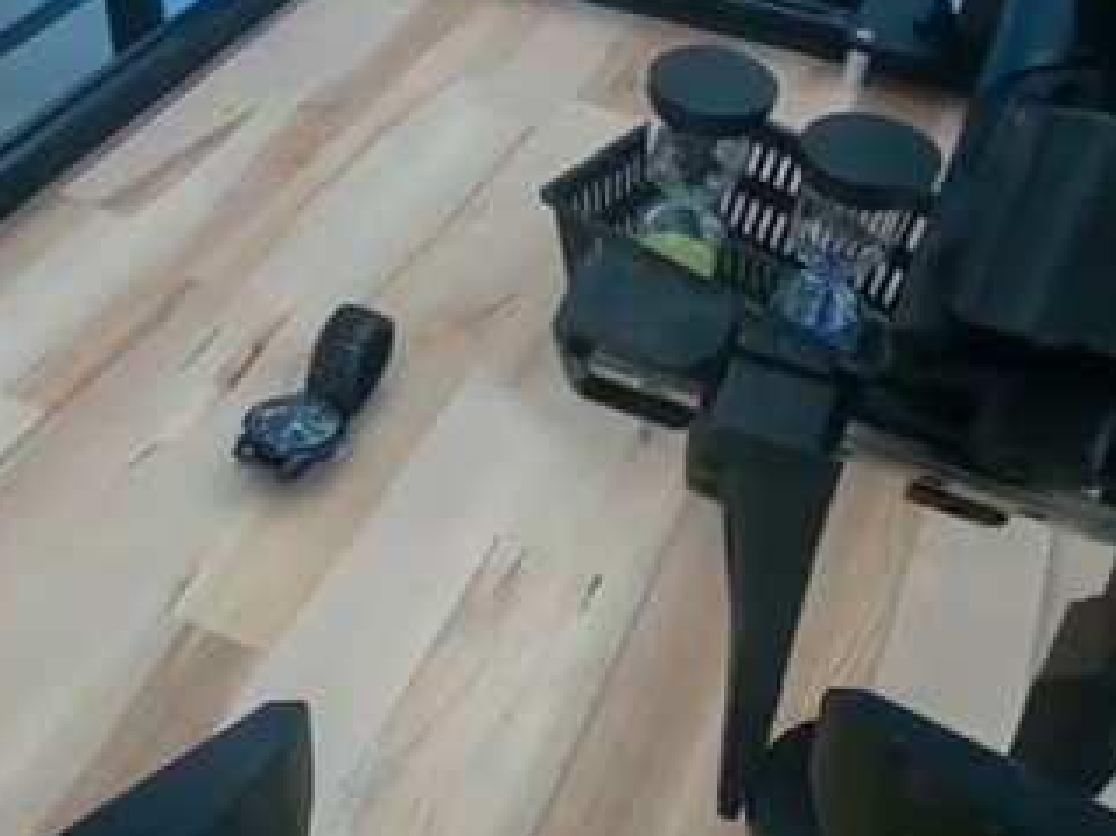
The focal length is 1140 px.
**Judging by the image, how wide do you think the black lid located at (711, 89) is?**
1.7 inches

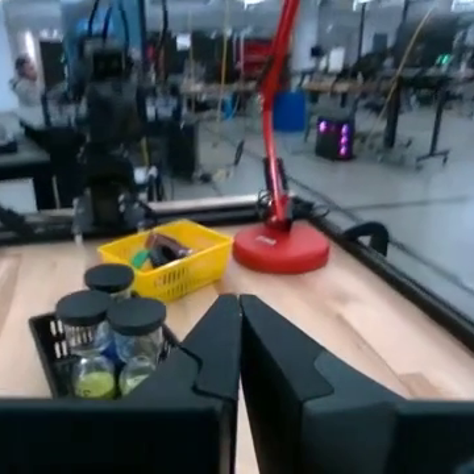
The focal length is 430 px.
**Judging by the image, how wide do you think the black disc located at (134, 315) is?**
1.8 inches

